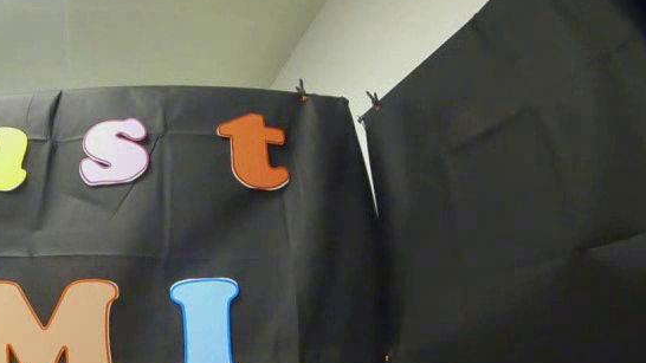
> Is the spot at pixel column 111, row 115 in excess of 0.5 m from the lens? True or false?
true
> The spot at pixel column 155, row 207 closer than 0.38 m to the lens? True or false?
false
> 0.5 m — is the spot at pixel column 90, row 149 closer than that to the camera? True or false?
false
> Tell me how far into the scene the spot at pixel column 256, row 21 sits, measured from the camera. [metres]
approx. 2.30 m
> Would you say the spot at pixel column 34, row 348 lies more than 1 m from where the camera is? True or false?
false
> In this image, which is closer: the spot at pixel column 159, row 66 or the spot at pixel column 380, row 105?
the spot at pixel column 380, row 105
